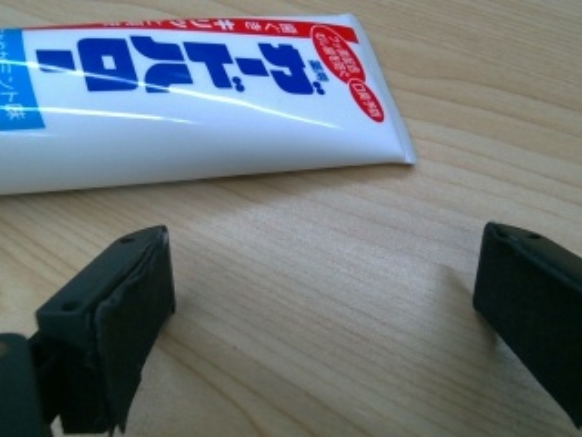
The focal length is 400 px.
Of the spot at (386, 419) and the spot at (313, 192), the lower depth value goes to the spot at (386, 419).
The vector from the spot at (397, 343) to the spot at (271, 292) has a length of 35 mm.
The camera sees the spot at (519, 405) at a depth of 94 mm.
Between the spot at (386, 419) and the spot at (260, 137), the distance is 79 mm.
From the look of it, the spot at (271, 292) is 106 mm from the camera.
Looking through the camera, the spot at (260, 137) is about 110 mm away.
The camera sees the spot at (397, 343) at a depth of 101 mm.
